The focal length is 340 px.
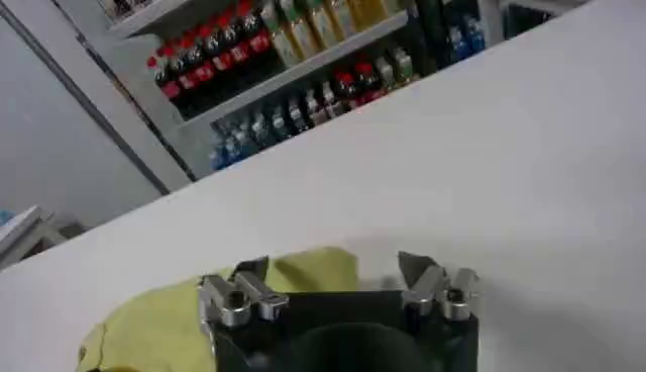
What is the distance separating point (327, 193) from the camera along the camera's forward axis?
360 millimetres

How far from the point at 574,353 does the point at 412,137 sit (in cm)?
25.1

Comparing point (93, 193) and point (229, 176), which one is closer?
point (229, 176)

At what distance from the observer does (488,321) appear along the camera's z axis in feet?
0.617

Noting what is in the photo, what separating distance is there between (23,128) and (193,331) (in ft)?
7.318

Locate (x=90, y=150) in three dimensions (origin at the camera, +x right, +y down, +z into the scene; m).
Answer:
(-1.358, -0.242, 1.899)

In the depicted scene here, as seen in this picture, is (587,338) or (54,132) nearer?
(587,338)

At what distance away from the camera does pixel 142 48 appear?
4.088 feet

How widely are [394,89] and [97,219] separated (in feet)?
6.815

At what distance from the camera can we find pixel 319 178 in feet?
1.274

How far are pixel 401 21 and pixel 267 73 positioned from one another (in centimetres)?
47.2

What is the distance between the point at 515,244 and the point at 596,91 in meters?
0.186

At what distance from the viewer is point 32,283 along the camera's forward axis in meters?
0.538

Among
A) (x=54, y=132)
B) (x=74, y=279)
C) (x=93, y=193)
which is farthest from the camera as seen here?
(x=93, y=193)

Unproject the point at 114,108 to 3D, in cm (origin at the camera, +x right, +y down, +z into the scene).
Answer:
(-113.9, -44.8, 177.6)

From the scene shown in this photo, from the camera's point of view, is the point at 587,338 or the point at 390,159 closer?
the point at 587,338

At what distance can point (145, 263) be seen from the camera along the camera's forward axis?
0.420m

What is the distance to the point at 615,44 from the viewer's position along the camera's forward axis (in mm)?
335

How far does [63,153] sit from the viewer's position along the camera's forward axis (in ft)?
6.247

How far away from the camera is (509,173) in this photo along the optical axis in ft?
0.877

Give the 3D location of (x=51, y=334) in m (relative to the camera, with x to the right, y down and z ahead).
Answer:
(-0.325, 0.167, 0.391)

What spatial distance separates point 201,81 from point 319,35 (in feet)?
1.425

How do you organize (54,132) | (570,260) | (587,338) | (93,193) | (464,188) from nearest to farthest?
(587,338)
(570,260)
(464,188)
(54,132)
(93,193)
